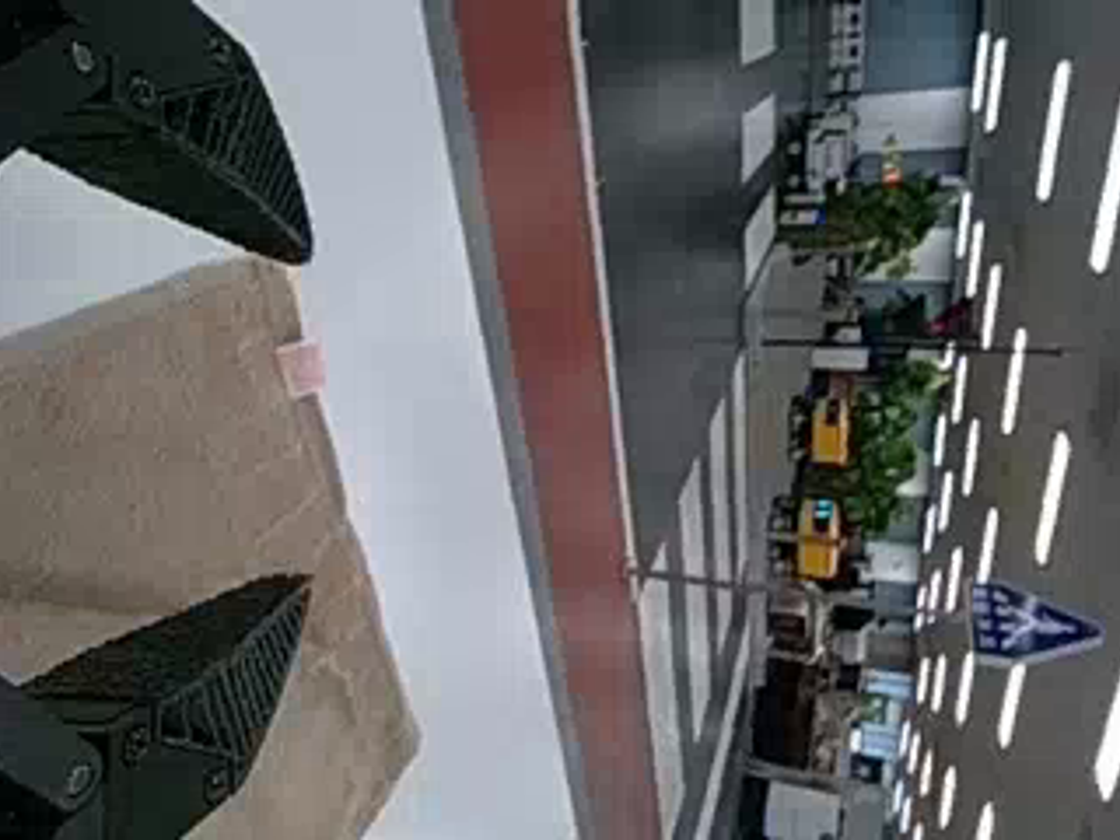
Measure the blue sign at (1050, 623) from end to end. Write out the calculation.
Actual size: about 47.3 cm
Edge pixels: (974, 623), (1097, 623)
Size in the image = 1097 - 974 = 123 px
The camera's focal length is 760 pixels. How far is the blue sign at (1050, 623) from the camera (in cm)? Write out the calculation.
Distance from the camera = focal length * actual size / size in the image = 760 * 47.3 / 123 = 292.3 cm
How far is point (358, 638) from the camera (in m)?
0.427
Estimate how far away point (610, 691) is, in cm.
368.5
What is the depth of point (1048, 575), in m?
6.534
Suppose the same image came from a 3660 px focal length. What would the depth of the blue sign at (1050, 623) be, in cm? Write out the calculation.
Distance from the camera = focal length * actual size / size in the image = 3660 * 47.3 / 123 = 1407.5 cm
